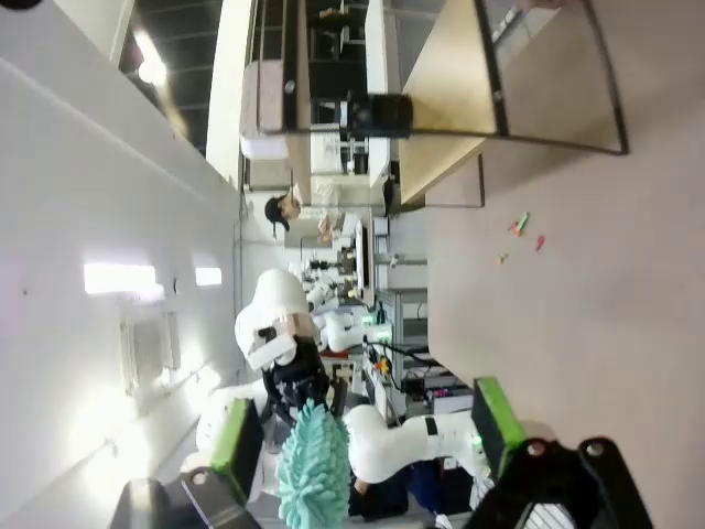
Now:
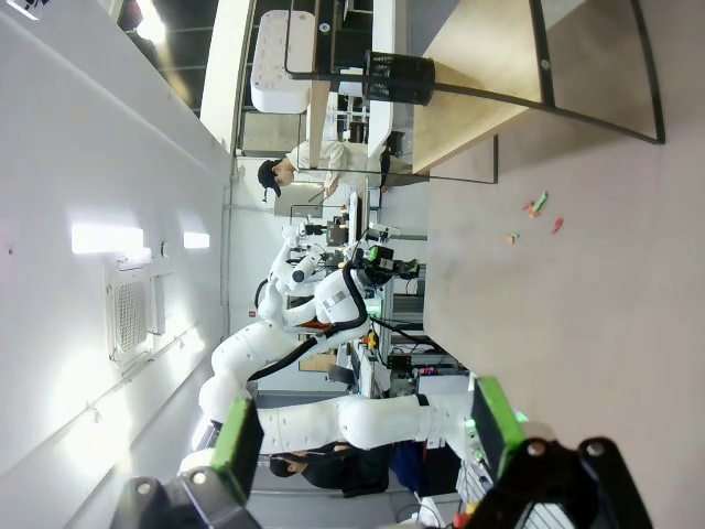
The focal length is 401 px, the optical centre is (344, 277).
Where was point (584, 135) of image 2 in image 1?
[556, 153]
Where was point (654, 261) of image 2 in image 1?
[624, 270]
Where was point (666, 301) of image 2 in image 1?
[636, 307]
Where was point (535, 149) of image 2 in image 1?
[517, 170]
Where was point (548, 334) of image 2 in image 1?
[537, 348]
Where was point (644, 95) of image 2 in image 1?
[606, 109]
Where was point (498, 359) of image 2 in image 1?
[496, 376]
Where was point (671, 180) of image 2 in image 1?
[633, 190]
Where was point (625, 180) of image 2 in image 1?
[593, 194]
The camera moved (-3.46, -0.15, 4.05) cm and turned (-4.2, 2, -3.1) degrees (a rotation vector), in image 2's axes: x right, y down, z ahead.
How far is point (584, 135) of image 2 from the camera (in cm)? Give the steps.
Same point in image 1: (556, 153)
Lens distortion: too large to triangulate
Estimated depth ~ 48.1 cm
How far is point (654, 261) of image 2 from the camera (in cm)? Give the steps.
Same point in image 1: (624, 270)
Lens distortion: too large to triangulate
Estimated depth ~ 33.7 cm
